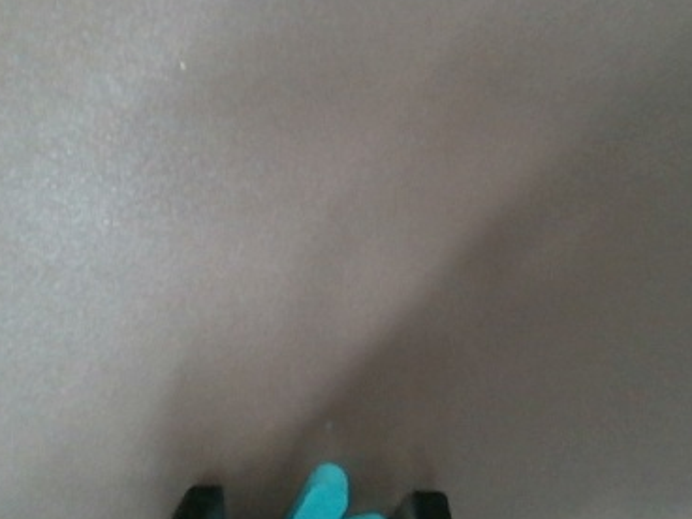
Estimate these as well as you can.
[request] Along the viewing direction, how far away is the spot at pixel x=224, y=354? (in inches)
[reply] about 5.9 in
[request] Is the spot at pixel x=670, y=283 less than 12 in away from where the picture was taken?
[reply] yes
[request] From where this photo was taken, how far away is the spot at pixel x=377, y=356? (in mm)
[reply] about 151 mm
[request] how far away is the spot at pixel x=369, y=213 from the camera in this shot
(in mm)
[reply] about 145 mm
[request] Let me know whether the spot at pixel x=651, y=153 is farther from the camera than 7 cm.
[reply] yes
